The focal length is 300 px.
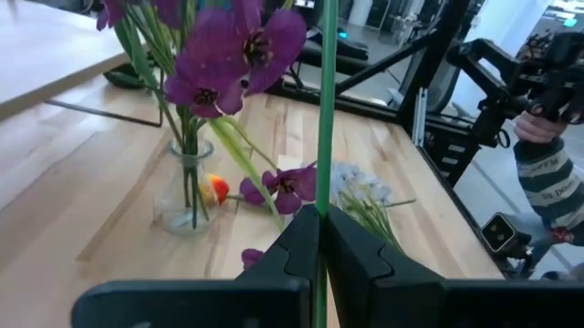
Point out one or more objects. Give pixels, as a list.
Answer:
- purple flower (239,50)

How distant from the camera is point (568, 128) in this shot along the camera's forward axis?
620mm

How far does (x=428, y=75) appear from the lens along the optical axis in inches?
27.68

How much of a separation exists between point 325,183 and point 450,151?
2.702ft

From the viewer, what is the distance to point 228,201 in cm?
37.0

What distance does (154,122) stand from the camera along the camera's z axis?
18.99 inches

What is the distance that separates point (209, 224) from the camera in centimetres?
33.0

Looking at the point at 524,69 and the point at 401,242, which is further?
the point at 524,69

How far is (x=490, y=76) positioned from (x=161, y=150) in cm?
83.1

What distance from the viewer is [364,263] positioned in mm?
64

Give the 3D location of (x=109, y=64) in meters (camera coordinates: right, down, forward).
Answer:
(-0.190, -0.105, 0.300)

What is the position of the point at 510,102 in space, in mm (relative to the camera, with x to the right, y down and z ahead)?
(532, -158, 720)

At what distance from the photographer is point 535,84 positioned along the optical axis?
64.1cm

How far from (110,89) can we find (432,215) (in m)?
0.604

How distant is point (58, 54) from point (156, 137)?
18.3 cm

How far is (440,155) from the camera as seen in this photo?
2.664 ft

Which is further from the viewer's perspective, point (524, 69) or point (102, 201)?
point (524, 69)

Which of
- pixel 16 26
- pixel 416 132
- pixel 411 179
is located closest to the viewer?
pixel 16 26
